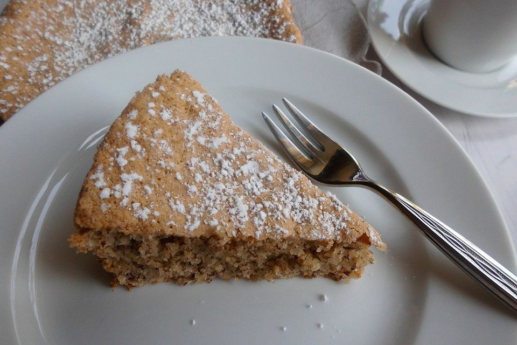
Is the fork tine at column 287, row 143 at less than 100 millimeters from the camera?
No.

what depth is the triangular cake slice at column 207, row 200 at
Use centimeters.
20

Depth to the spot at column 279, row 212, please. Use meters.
0.21

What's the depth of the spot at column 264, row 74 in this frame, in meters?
0.26

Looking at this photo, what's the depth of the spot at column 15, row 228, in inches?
8

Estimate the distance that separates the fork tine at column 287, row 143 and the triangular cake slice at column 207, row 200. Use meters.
0.05

